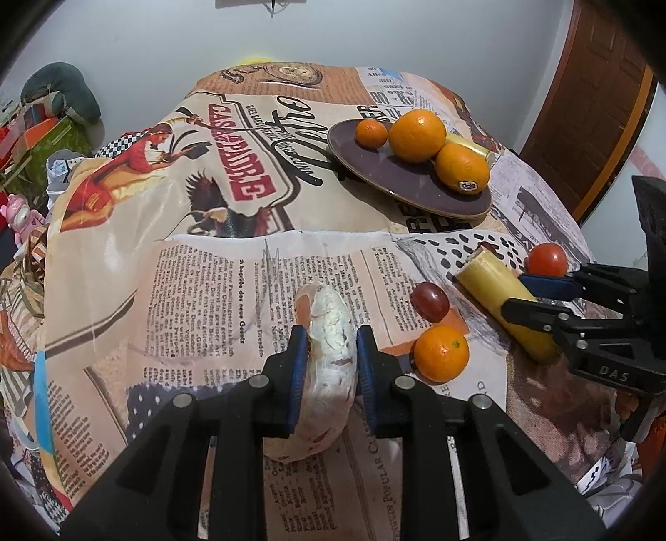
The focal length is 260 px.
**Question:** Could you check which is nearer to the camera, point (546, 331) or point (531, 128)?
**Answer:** Point (546, 331) is nearer.

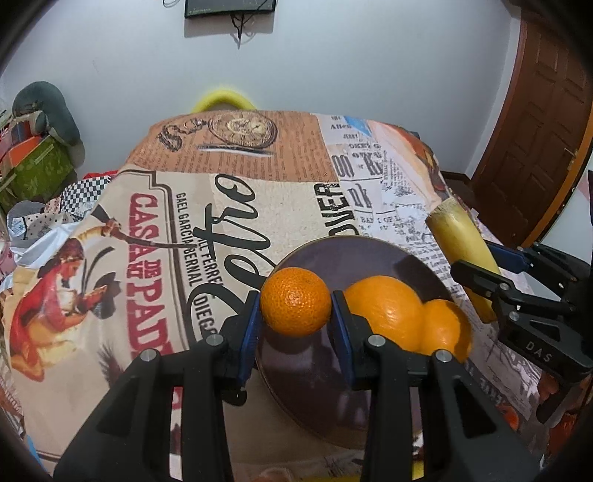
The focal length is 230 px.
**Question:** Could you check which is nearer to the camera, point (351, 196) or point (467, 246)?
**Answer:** Point (467, 246) is nearer.

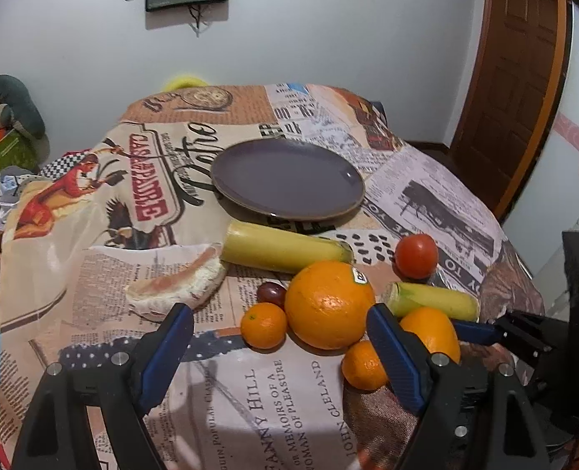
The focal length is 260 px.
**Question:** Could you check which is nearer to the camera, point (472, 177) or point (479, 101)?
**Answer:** Point (479, 101) is nearer.

